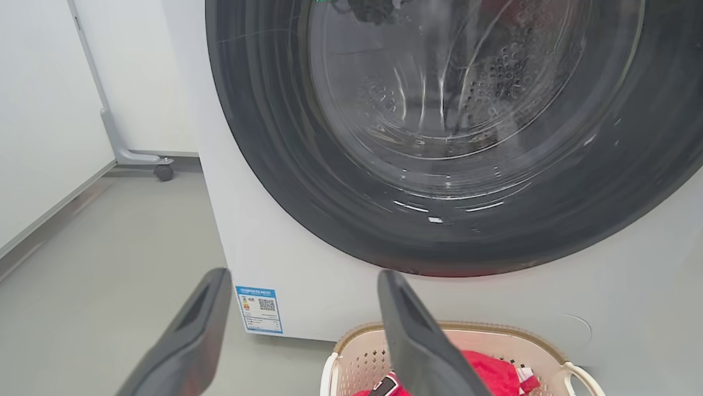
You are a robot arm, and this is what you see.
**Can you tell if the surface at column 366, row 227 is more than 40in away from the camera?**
No

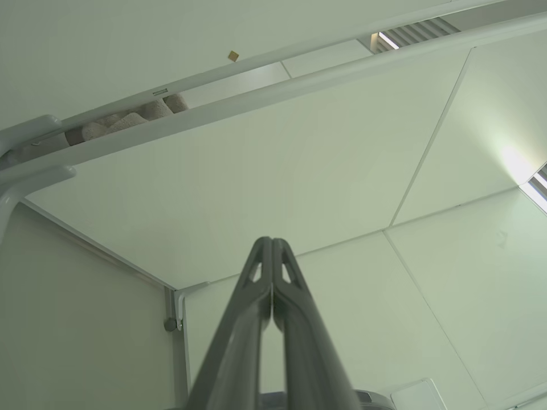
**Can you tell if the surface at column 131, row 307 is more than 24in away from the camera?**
Yes

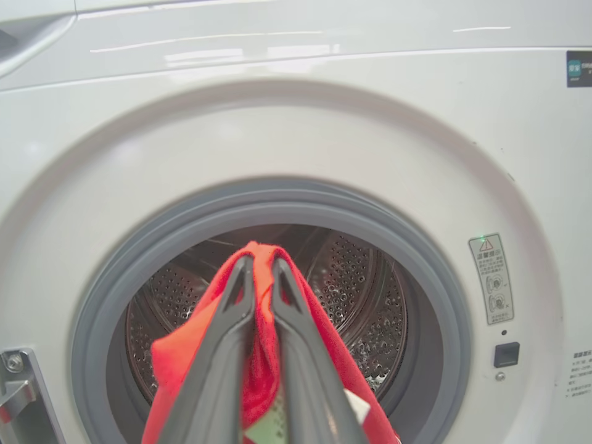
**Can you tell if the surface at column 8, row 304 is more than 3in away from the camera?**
Yes

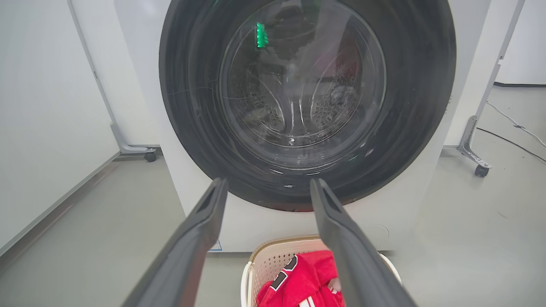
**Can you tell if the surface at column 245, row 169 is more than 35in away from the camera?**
No

